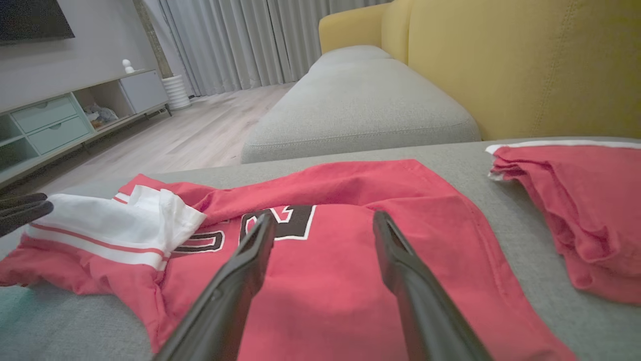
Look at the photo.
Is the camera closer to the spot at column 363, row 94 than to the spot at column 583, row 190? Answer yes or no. No.
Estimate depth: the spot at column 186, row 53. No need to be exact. 328 centimeters.
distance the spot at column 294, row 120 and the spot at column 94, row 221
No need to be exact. 47 centimeters.
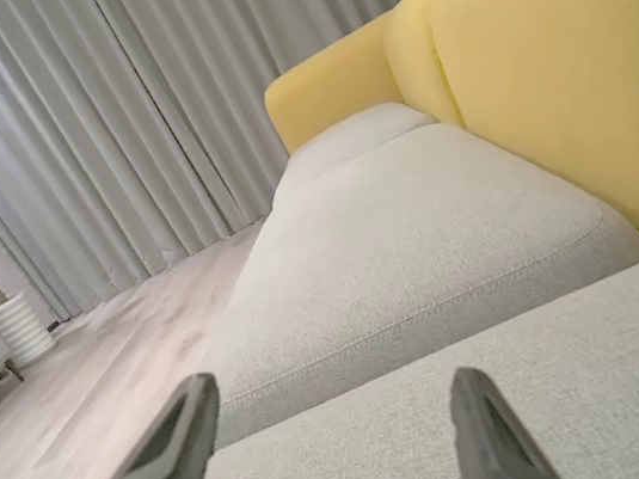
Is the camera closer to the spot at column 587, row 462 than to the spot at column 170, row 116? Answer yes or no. Yes.
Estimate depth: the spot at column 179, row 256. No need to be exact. 388 centimeters.
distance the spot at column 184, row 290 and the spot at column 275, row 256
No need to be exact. 204 centimeters.
